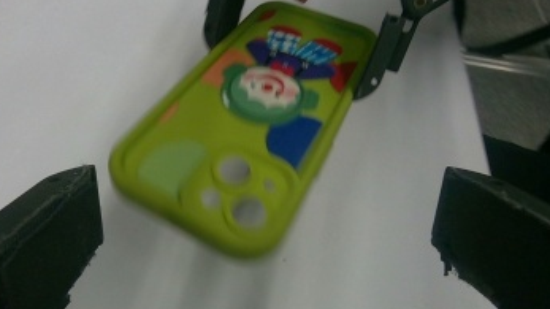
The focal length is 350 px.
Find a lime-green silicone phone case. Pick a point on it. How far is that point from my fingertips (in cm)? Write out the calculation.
Where the fingertips would meet: pixel (265, 178), depth ≈ 11.4 cm
Lime-green silicone phone case: pixel (216, 162), depth ≈ 13.9 cm
Forward = object depth − fingertip depth = 13.9 − 11.4 = 2.5 cm
Right of the fingertips ≈ -1.8 cm
Down from the fingertips ≈ -0.5 cm
Distance = √(forward² + right² + down²) = √(2.5² + (-1.8)² + (-0.5)²) = 3.1 cm
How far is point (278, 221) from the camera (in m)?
0.13
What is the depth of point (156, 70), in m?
0.28
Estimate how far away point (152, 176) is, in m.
0.14
